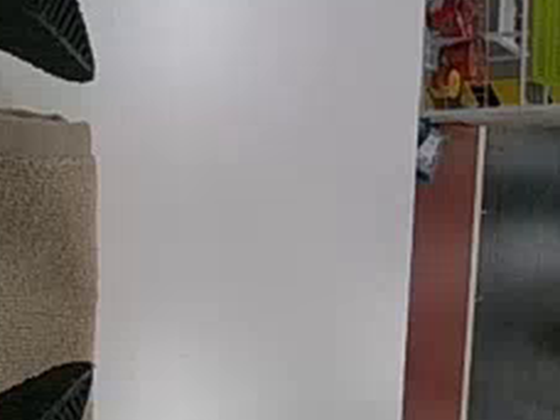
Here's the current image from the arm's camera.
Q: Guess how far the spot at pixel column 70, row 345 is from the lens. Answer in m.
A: 0.242 metres
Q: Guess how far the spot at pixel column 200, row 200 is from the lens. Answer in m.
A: 0.313 metres
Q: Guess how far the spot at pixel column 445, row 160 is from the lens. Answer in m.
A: 2.699 metres
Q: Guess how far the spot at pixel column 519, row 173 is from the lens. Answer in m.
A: 3.674 metres
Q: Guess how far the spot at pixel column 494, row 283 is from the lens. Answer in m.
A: 3.436 metres
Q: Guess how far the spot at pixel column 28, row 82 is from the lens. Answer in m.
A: 0.235 metres
